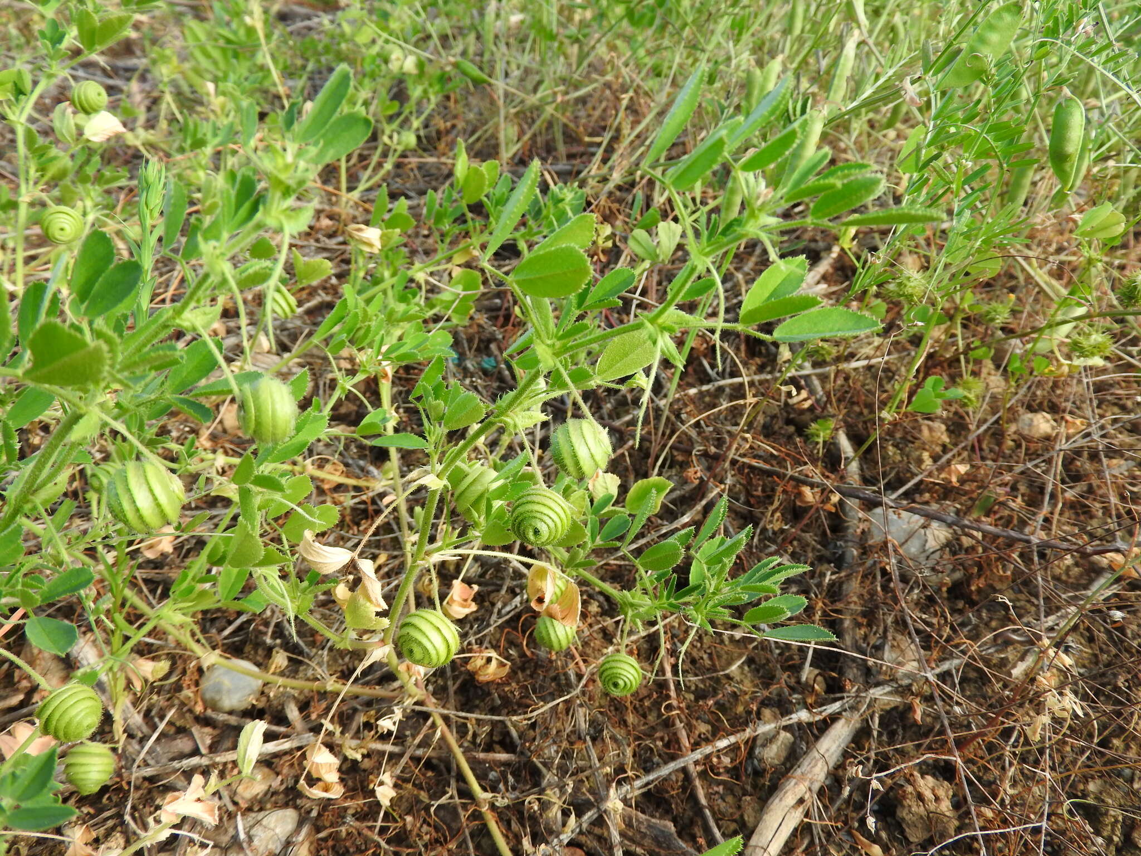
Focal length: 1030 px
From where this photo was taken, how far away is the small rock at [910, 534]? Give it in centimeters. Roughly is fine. ~31 cm.
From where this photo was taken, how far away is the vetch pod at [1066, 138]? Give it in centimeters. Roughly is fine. ~24 cm.
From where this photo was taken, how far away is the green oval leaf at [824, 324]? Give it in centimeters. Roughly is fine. ~18 cm.
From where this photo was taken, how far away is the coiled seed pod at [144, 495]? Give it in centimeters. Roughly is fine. ~18 cm.
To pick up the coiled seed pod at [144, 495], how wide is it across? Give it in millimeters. ~13 mm.
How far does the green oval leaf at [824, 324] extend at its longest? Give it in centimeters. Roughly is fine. ~2 cm.
